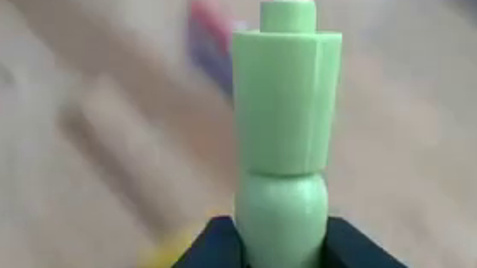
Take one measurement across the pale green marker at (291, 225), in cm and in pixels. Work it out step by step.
True span ≈ 1.5 cm
Opposite edges: (236, 225), (325, 225)
Apparent span = 325 - 236 = 89 px
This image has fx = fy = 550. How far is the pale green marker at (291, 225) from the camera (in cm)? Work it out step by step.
Distance = focal length * true span / apparent span = 550 * 1.5 / 89 = 9.3 cm
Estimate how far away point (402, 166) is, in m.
0.347
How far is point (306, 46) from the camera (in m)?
0.088
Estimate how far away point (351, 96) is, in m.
0.367
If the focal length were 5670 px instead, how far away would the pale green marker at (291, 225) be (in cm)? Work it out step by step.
Distance = focal length * true span / apparent span = 5670 * 1.5 / 89 = 95.6 cm
